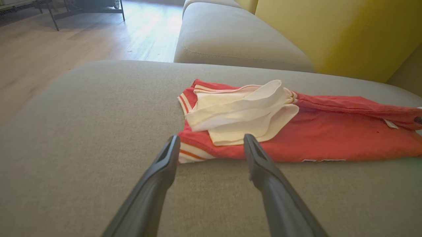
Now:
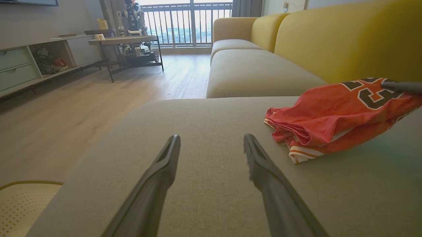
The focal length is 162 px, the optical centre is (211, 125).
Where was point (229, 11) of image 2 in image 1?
out of view
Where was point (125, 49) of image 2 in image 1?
out of view
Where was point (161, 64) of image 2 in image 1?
[121, 11]
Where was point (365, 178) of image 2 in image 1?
[353, 184]
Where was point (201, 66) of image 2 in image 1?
[171, 20]
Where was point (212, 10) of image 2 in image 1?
out of view
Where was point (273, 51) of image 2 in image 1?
[253, 12]
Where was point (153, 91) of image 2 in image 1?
[110, 46]
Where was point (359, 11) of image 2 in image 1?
out of view
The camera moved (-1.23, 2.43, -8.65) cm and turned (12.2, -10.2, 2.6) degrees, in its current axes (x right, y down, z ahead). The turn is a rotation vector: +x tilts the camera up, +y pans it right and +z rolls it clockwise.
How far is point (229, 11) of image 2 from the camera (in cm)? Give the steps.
In image 1: out of view, so can't triangulate
Depth by eye ~ 336.9 cm
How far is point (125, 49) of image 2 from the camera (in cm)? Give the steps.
In image 1: out of view, so can't triangulate
Depth by eye ~ 260.2 cm
